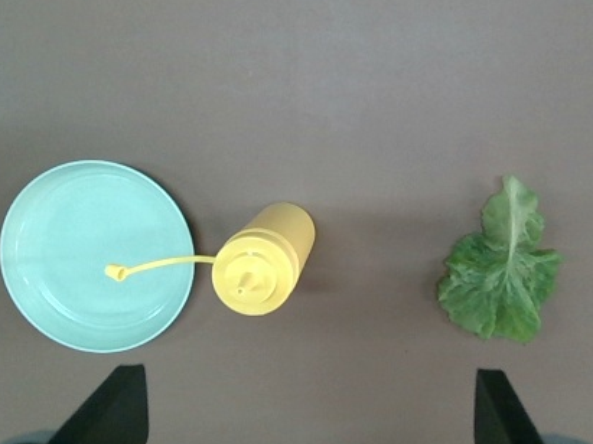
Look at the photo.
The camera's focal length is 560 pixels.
<question>If tape were laid horizontally from the left edge of the picture, which would it reach using less tape, the green lettuce leaf at x=492, y=291 or the yellow squeeze bottle at x=258, y=264?</question>
<answer>the yellow squeeze bottle</answer>
<question>If you had to point to where the mint-green plate at x=93, y=214 isn't, would you point left or right of centre?</question>
<answer>right</answer>
<question>Moving sideways at a steady speed, the mint-green plate at x=93, y=214 would exit the picture slowest by heading which way, left or right?</question>
<answer>right</answer>
<question>For a viewer looking at a mirror reflection of this photo, which item sits on the right-hand side, the green lettuce leaf at x=492, y=291 or the yellow squeeze bottle at x=258, y=264?</question>
<answer>the yellow squeeze bottle</answer>
